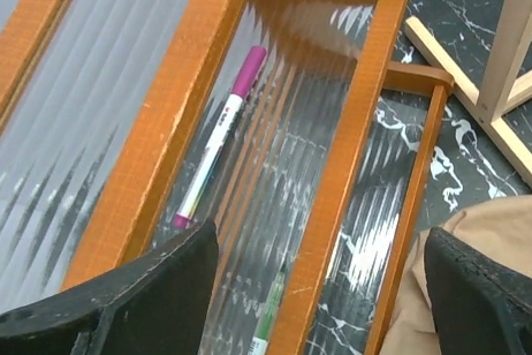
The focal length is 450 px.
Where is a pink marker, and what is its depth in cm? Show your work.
Position in the image: (248, 72)
Edges: (178, 226), (259, 47)
Span in the image = √((259 − 178)² + (226 − 47)²) = 196 px
True span ≈ 14.2 cm
Distance = focal length × true span ÷ span in the image = 450 × 14.2 ÷ 196 = 32.6 cm
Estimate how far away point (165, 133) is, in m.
0.168
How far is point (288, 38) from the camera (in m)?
0.348
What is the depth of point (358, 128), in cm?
30.0
